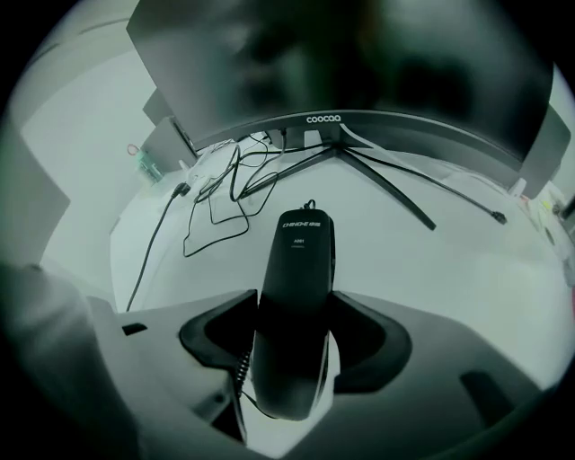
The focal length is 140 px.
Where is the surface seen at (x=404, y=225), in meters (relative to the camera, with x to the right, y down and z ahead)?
(0.156, -0.001, 0.154)

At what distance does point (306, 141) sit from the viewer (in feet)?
0.937

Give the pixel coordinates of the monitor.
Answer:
[359,64]

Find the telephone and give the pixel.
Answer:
(296, 288)

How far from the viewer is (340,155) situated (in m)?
0.246

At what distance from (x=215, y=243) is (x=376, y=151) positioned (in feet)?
1.238

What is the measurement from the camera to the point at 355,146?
26.8 centimetres

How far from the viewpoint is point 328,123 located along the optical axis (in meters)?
0.149

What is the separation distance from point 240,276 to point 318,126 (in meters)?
0.323

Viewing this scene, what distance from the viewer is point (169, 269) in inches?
8.09

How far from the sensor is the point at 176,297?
0.552 feet

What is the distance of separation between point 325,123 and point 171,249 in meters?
0.369

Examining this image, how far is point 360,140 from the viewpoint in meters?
0.223

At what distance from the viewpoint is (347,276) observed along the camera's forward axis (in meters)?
0.141

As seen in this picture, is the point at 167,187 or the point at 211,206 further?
the point at 167,187

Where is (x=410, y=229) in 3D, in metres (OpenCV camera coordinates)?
(0.161, 0.004, 0.149)

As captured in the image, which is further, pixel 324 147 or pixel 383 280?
pixel 324 147

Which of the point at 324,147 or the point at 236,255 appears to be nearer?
the point at 236,255

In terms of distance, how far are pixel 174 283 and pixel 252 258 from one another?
6.31 inches
